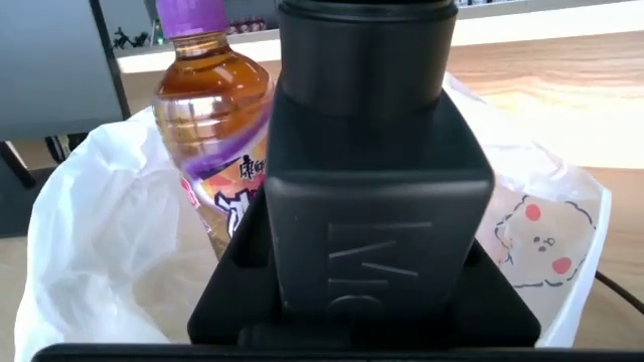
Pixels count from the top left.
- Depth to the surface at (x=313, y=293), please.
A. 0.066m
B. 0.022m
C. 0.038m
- A
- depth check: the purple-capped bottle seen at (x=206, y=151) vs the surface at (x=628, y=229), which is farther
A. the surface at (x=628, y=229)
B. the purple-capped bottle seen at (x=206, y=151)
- A
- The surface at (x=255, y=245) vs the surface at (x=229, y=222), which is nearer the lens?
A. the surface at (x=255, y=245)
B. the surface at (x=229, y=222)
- A
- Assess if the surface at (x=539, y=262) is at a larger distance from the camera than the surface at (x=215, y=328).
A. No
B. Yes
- B
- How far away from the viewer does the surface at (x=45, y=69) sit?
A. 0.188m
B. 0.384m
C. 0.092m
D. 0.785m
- B
